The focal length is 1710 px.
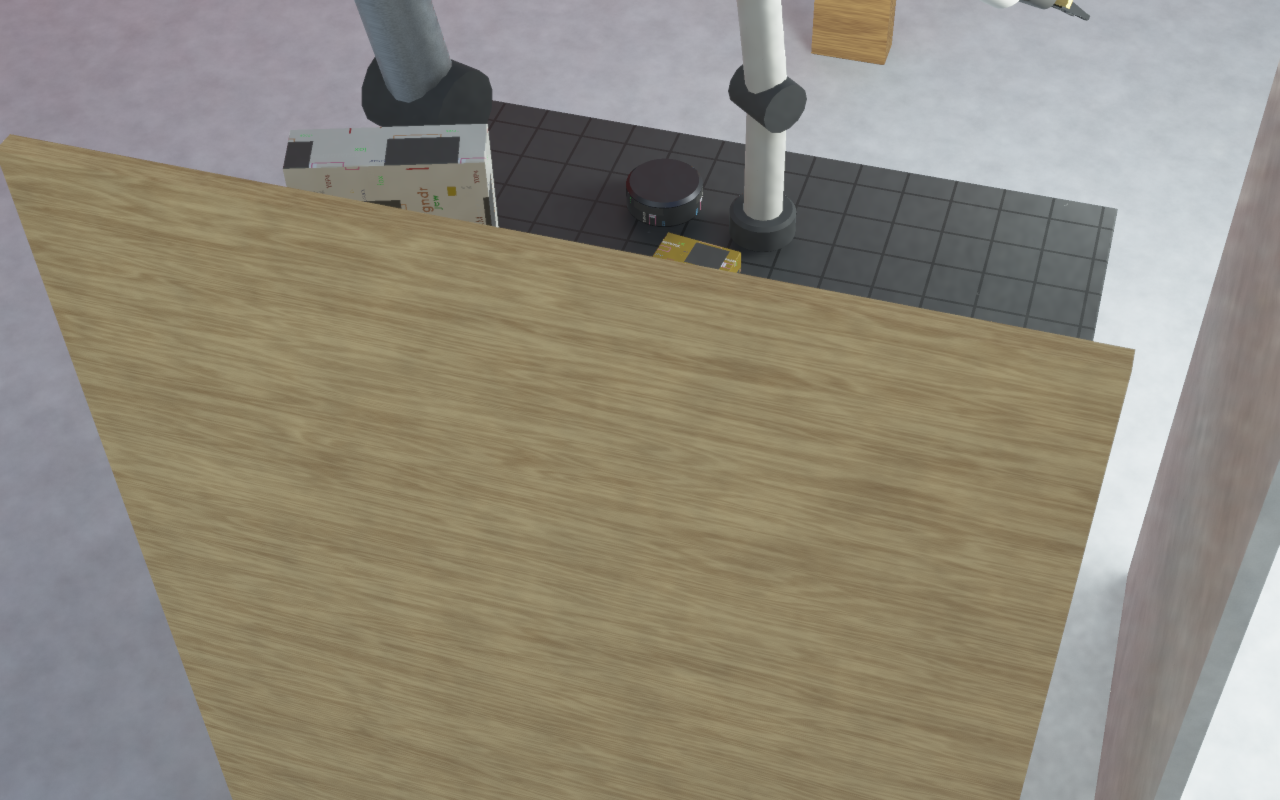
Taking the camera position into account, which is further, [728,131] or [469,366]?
[728,131]

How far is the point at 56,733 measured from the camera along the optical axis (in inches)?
85.62

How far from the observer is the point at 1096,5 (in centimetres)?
326.3

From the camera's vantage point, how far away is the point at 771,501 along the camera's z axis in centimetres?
123.2

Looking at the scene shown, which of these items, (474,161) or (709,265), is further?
(709,265)

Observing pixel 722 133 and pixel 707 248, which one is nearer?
pixel 707 248

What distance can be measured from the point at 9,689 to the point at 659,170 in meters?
1.101

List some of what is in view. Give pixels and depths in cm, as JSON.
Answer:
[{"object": "can", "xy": [664, 192], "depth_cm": 187.1}]

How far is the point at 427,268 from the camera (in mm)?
1171

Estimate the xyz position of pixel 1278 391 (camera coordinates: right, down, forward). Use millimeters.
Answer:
(455, -6, 1218)

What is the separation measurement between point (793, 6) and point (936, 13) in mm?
272

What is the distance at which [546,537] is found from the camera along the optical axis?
4.416 ft

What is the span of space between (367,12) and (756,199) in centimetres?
45.9

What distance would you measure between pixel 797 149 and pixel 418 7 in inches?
56.99

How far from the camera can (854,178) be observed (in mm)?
1936

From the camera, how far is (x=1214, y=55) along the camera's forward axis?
314.2 centimetres

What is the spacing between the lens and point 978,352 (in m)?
1.071

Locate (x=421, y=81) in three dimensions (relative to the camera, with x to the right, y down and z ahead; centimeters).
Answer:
(-21.4, -31.2, 167.6)
